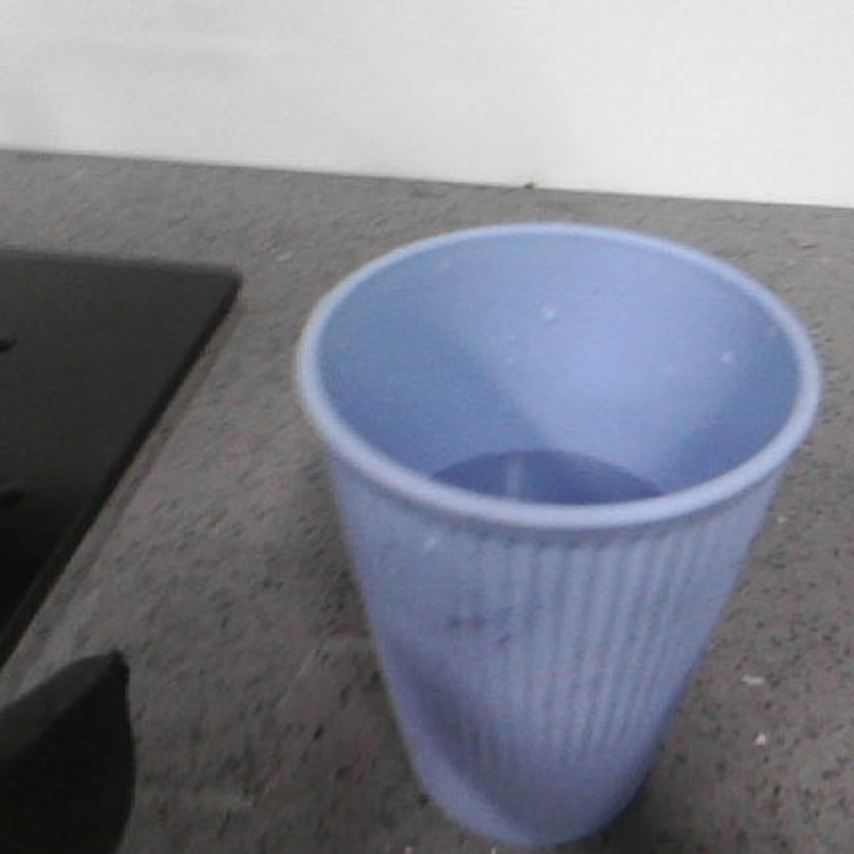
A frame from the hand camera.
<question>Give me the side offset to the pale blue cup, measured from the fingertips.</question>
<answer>0.2 inches to the right</answer>
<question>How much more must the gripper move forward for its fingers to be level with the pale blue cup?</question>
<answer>Approx. 0.6 inches</answer>
